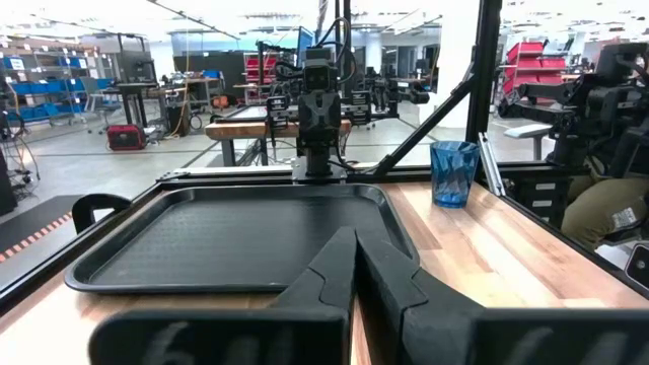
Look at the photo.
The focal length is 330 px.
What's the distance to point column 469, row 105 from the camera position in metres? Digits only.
0.74
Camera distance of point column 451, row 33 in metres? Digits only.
4.60
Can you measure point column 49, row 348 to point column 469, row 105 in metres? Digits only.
0.81
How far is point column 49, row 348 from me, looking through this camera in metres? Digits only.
0.32
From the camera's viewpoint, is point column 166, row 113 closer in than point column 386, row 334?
no
